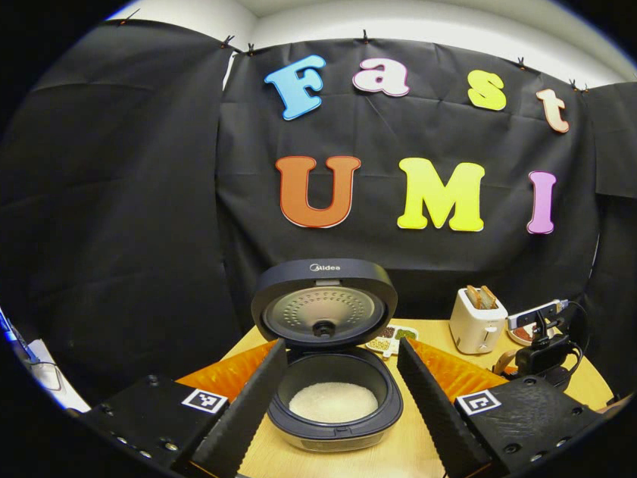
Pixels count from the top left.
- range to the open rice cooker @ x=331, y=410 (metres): 0.340
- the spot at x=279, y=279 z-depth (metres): 0.291
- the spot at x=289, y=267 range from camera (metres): 0.296
